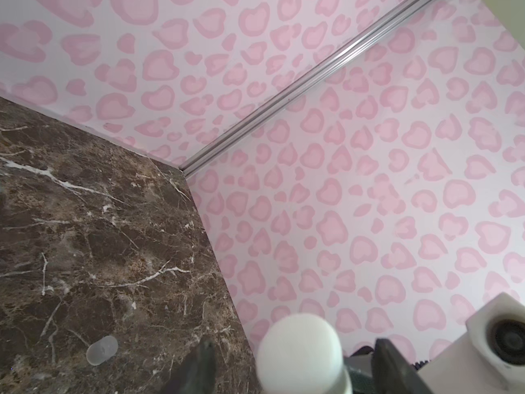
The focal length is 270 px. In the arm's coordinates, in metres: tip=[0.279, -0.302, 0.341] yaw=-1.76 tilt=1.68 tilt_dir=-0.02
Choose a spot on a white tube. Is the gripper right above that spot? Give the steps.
White tube: pixel (299, 356)
Where the gripper would land: below the picture
Gap right in the picture ≈ -0.012 m
Gap up in the picture ≈ -0.018 m (measured parallel to the ground, though from here the point appears above the landing spot)
Picture right, in the arm's axes = (cos(yaw), sin(yaw)) = (cos(-1.76), sin(-1.76)) = (-0.188, -0.982)
Picture up, in the arm's axes = (-sin(yaw), cos(yaw)) = (0.982, -0.188)
Move = gap right × picture right + gap up × picture up = -0.012 × (-0.188, -0.982) + (-0.018) × (0.982, -0.188) = (-0.015, 0.015) m
Target = tip + move = (0.279, -0.302) + (-0.015, 0.015) = (0.264, -0.287) m
Length of the move = √((-0.015)² + 0.015²) = 0.021 m
Lined up (within 0.02 m)? 0.021 ≥ 0.02, so no
